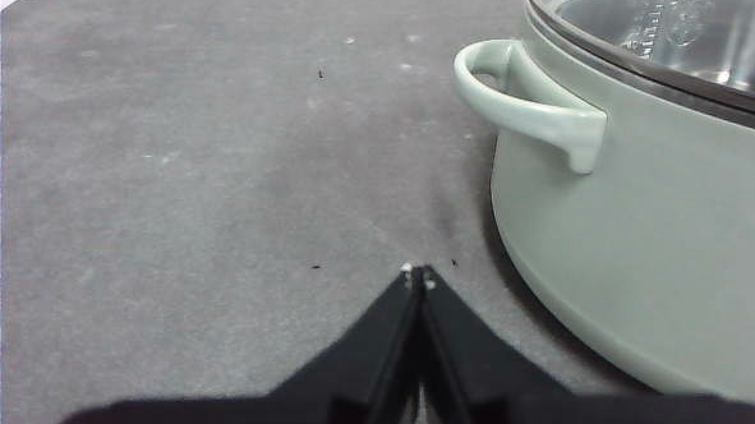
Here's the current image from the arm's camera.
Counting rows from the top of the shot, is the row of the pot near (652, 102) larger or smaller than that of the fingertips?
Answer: Smaller
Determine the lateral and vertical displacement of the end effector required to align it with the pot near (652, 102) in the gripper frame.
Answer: 73 millimeters to the right, 27 millimeters up
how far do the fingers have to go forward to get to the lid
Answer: About 216 millimeters
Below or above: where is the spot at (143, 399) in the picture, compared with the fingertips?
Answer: Below
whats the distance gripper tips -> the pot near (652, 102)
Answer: About 100 millimeters
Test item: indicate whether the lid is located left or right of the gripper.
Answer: Right
